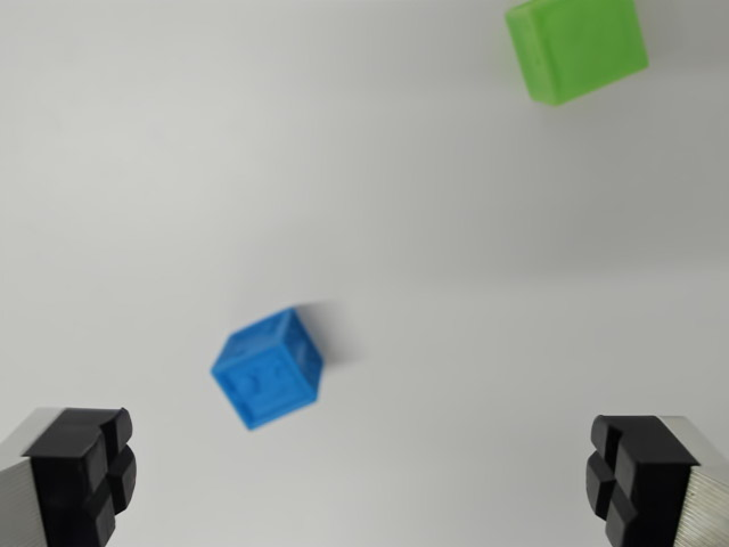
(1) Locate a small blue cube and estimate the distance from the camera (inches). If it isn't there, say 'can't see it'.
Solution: <268, 367>, 15.2 inches
